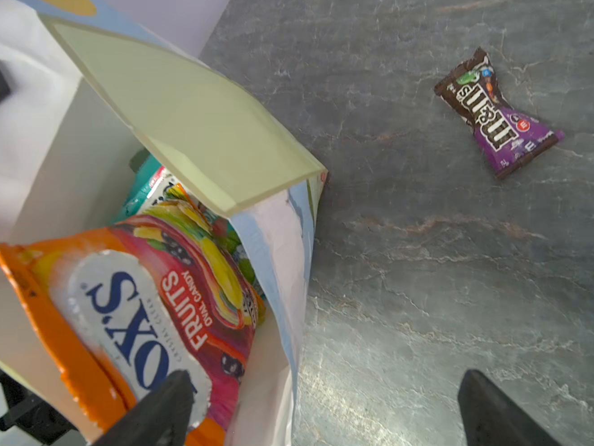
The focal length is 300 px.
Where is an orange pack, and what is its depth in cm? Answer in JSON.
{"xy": [141, 304], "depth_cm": 14.6}
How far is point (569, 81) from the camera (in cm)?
29.9
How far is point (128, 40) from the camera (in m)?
0.15
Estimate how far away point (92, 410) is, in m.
0.11
